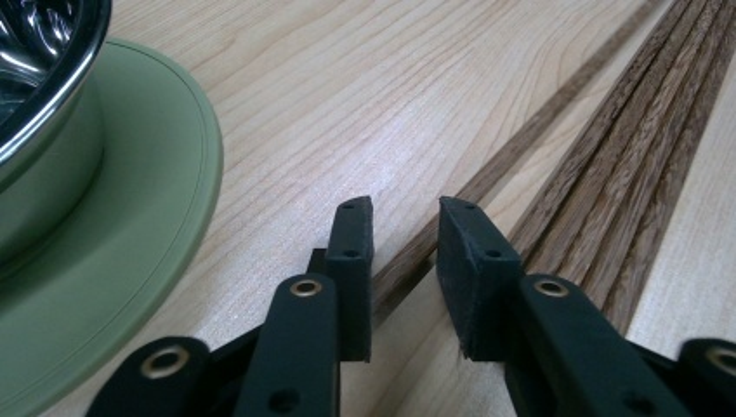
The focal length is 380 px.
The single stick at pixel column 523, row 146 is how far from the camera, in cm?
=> From where the picture was taken, the single stick at pixel column 523, row 146 is about 13.4 cm away.
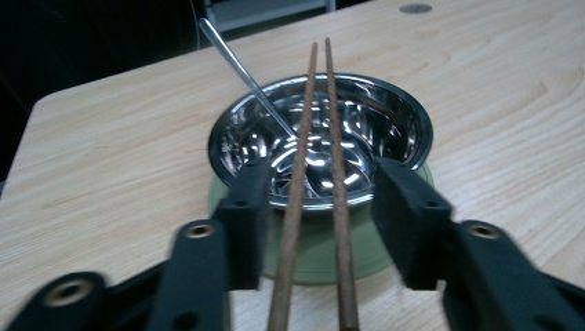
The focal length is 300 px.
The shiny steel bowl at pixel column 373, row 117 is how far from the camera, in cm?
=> From where the picture was taken, the shiny steel bowl at pixel column 373, row 117 is about 21.4 cm away.
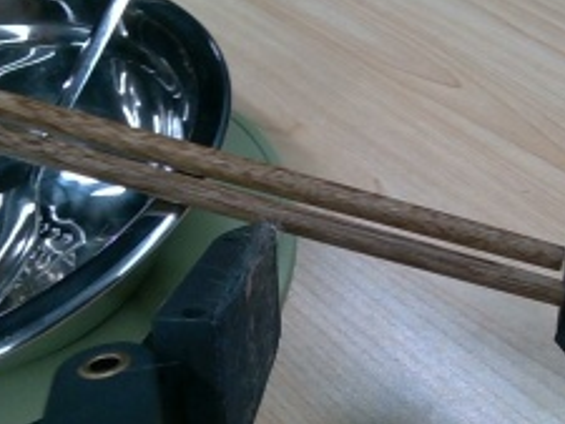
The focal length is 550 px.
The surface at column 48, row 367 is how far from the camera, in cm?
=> From where the picture was taken, the surface at column 48, row 367 is about 14.4 cm away.
